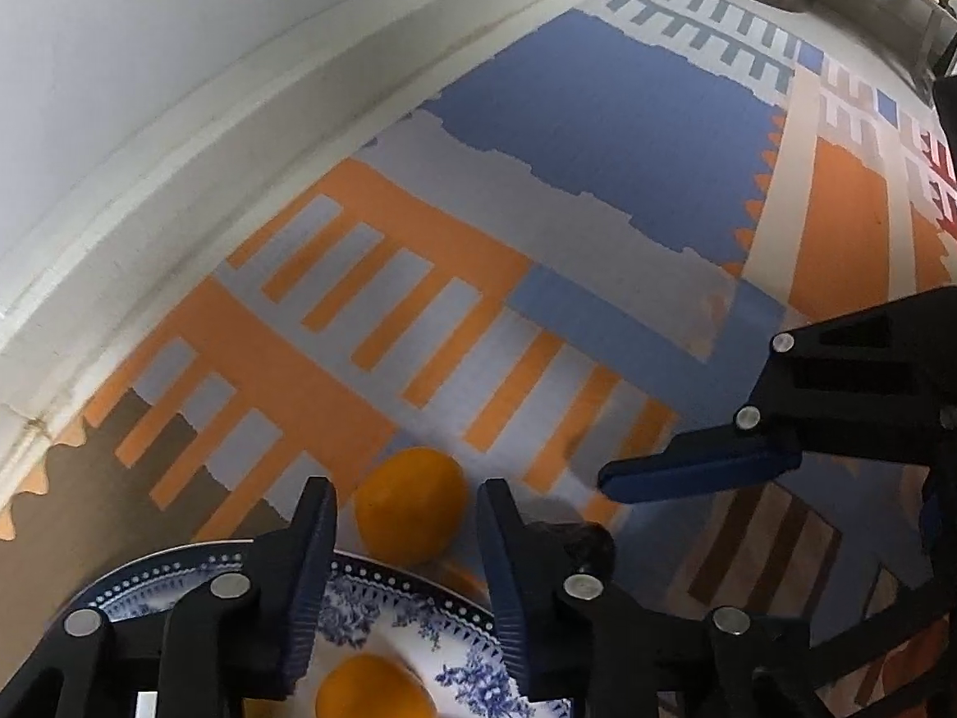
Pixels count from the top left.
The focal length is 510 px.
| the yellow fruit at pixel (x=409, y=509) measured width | 34 millimeters |
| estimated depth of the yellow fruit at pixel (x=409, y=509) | 134 millimeters |
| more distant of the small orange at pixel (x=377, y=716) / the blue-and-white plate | the blue-and-white plate |
